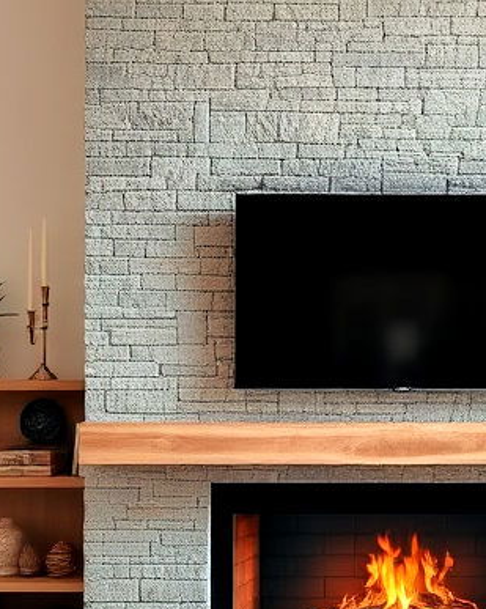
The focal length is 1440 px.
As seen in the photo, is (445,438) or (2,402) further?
(2,402)

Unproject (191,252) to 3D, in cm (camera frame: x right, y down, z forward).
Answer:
(-20, -20, 561)

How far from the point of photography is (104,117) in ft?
18.5

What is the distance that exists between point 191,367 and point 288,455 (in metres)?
0.52

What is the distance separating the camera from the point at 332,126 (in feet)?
18.2

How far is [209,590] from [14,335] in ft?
4.94

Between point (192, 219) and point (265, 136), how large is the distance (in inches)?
16.8

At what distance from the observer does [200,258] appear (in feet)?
18.4

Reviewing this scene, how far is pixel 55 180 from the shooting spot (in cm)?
638

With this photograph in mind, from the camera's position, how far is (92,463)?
18.1 ft

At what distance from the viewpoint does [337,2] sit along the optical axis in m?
5.55

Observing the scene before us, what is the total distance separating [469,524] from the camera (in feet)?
19.2

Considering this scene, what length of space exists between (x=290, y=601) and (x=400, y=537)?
0.54 meters

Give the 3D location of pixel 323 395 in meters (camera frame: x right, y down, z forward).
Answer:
(0.31, 0.35, 5.54)

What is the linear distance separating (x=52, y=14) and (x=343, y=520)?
8.31ft

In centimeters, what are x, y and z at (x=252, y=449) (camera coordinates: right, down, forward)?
(4, 54, 544)

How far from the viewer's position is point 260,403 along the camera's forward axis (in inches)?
220

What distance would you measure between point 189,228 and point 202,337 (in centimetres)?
42

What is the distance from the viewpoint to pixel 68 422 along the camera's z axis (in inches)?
244
